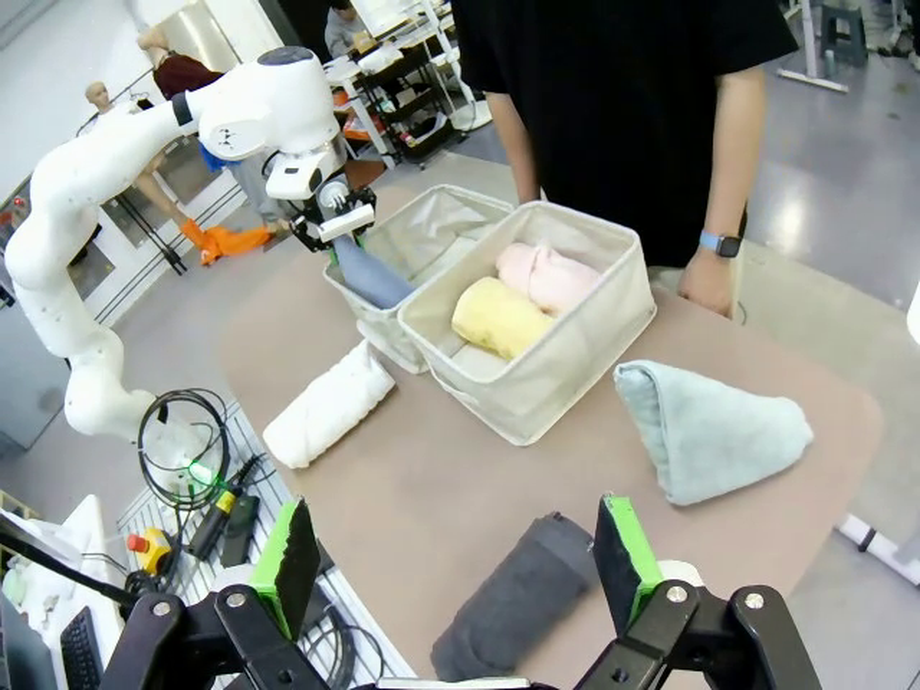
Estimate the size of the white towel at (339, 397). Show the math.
True span: about 21.0 cm
Endpoints: (273, 455), (378, 365)
Span in pixels = sqrt((378 - 273)^2 + (455 - 365)^2) = 138 px
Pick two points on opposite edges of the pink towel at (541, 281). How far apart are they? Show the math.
True span: about 8.0 cm
Endpoints: (532, 301), (557, 252)
Span in pixels = sqrt((557 - 532)^2 + (301 - 252)^2) = 55 px
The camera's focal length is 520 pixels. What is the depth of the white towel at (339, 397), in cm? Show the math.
Distance from the camera = focal length * true span / span in pixels = 520 * 21.0 / 138 = 79.1 cm
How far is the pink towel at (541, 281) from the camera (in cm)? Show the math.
Distance from the camera = focal length * true span / span in pixels = 520 * 8.0 / 55 = 75.6 cm
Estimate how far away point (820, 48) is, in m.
2.422
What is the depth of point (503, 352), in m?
0.691
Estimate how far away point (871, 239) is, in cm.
157.9
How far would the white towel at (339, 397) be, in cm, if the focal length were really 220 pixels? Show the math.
Distance from the camera = focal length * true span / span in pixels = 220 * 21.0 / 138 = 33.5 cm
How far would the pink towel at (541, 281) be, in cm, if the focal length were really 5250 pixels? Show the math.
Distance from the camera = focal length * true span / span in pixels = 5250 * 8.0 / 55 = 763.6 cm
